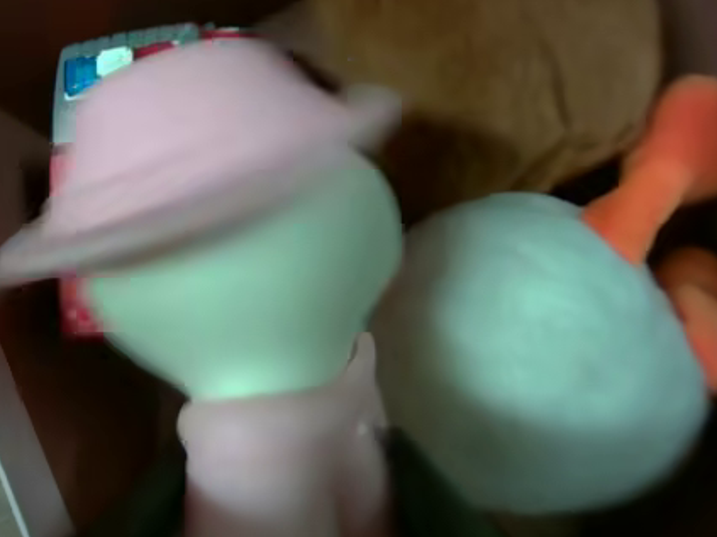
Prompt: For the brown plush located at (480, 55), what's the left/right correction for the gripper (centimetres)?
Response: Right: 4.0 centimetres.

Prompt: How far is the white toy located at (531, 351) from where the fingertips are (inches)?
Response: 2.0 inches.

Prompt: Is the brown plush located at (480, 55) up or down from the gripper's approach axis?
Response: Up.

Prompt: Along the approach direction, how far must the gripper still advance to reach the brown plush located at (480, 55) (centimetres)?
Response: 5.4 centimetres.

